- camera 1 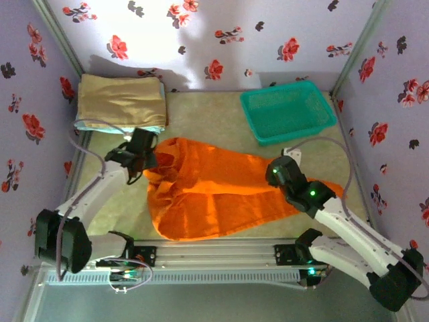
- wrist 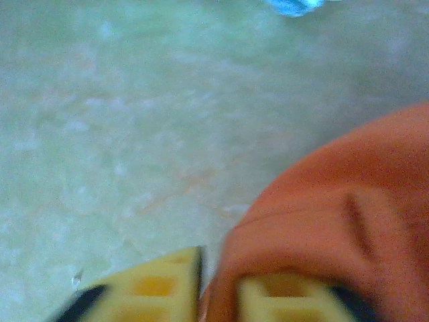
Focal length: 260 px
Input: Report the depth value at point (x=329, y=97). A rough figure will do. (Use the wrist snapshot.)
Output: 231 mm.
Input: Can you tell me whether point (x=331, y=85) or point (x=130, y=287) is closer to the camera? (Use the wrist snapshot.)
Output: Point (x=130, y=287).
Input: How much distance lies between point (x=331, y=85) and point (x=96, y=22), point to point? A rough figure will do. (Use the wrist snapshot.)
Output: 223 mm.
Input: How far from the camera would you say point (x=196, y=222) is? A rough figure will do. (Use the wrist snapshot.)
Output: 216 mm.
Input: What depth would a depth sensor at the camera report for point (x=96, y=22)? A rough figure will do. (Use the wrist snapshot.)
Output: 243 mm.
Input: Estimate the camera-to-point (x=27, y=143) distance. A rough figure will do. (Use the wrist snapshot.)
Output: 227 mm.
